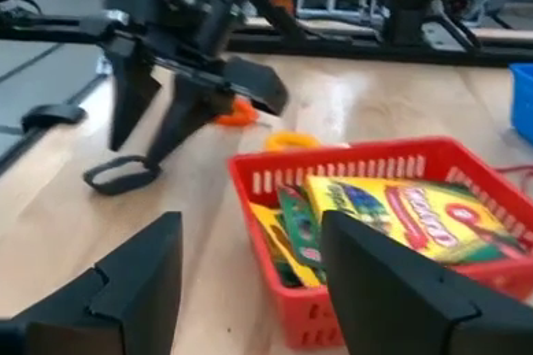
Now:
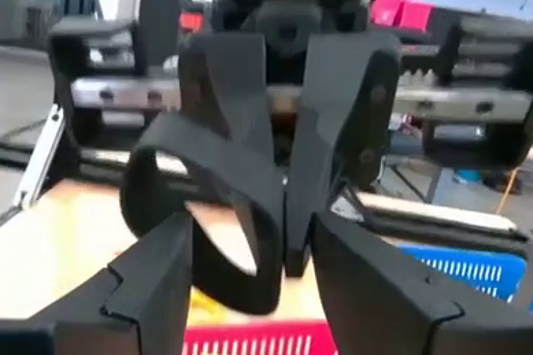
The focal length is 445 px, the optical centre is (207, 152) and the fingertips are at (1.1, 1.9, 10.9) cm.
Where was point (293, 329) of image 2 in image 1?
[404, 149]
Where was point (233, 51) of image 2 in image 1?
out of view
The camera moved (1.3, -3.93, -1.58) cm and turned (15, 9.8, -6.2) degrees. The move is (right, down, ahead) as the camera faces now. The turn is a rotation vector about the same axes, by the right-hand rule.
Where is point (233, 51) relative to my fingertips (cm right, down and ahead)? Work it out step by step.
Same point in image 1: out of view, so can't triangulate
Depth ≈ 15.0 cm
Right of the camera = (x − centre x) × depth ÷ focal length = (233 − 207) × 15.0 ÷ 445 = 0.9 cm
Down from the camera = (y − centre y) × depth ÷ focal length = (51 − 152) × 15.0 ÷ 445 = -3.4 cm
Offset = (right, down, depth) − fingertips = (0.9, -3.4, 15.0) − (1.1, 1.9, 10.9) = (-0.2, -5.3, 4.1) cm
Would the fingertips close on that exact spot? no
